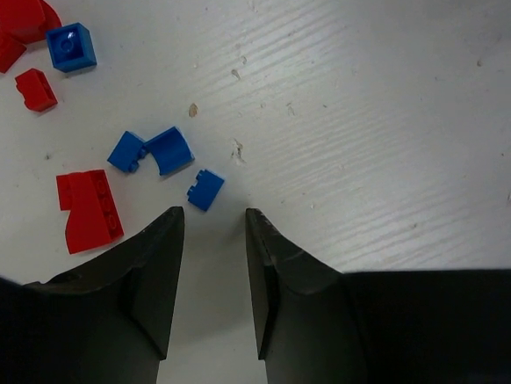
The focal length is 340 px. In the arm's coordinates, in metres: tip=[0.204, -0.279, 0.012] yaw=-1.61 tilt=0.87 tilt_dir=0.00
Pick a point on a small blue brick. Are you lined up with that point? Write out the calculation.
Small blue brick: pixel (205, 190)
Going straight down, the gripper lands at: (219, 214)
Gap right in the picture ≈ -0.005 m
Gap up in the picture ≈ 0.011 m
Picture right, in the arm's axes = (cos(yaw), sin(yaw)) = (cos(-1.61), sin(-1.61)) = (-0.039, -0.999)
Picture up, in the arm's axes = (-sin(yaw), cos(yaw)) = (0.999, -0.039)
Move = gap right × picture right + gap up × picture up = -0.005 × (-0.039, -0.999) + 0.011 × (0.999, -0.039) = (0.011, 0.005) m
Goal = tip + move = (0.204, -0.279) + (0.011, 0.005) = (0.215, -0.274) m
Distance to move = √(0.011² + 0.005²) = 0.012 m
Lined up (within 0.02 m)? 0.012 < 0.02, so yes
